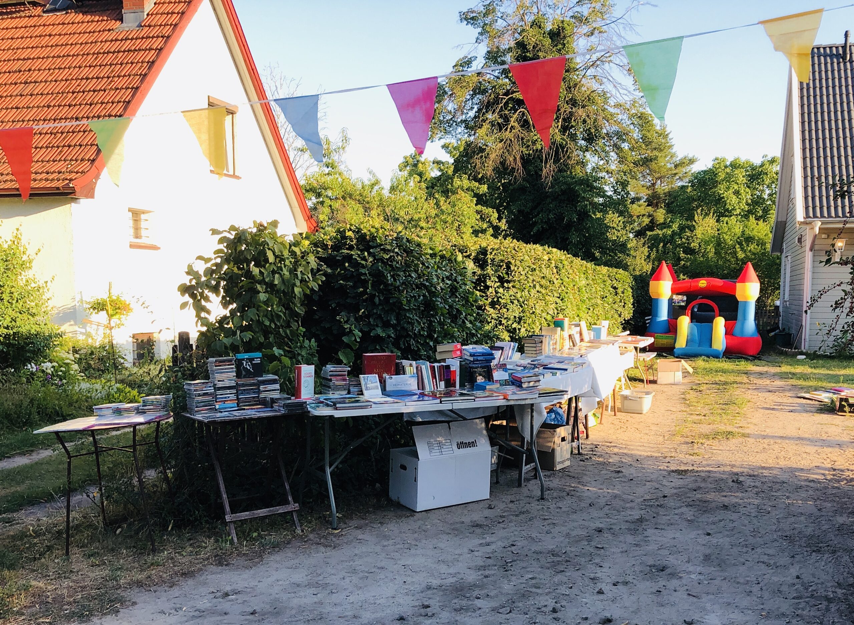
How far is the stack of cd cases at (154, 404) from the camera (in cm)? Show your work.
Edge pixels: (140, 404), (170, 403)
Physical size ≈ 21.2 cm
Size in the image = sqrt((170 - 140)^2 + (404 - 403)^2) = 30 px
Focal length ≈ 660 px
Distance = focal length * physical size / size in the image = 660 * 21.2 / 30 = 466.4 cm
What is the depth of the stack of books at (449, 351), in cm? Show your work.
Edge pixels: (435, 352), (462, 349)
Physical size ≈ 24.1 cm
Size in the image = sqrt((462 - 435)^2 + (352 - 349)^2) = 27 px
Distance = focal length * physical size / size in the image = 660 * 24.1 / 27 = 589.1 cm
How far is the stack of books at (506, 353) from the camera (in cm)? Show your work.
Edge pixels: (491, 347), (517, 347)
Physical size ≈ 28.2 cm
Size in the image = 517 - 491 = 26 px
Distance = focal length * physical size / size in the image = 660 * 28.2 / 26 = 715.8 cm
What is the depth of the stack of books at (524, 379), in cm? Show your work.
Edge pixels: (510, 379), (541, 379)
Physical size ≈ 28.0 cm
Size in the image = 541 - 510 = 31 px
Distance = focal length * physical size / size in the image = 660 * 28.0 / 31 = 596.1 cm
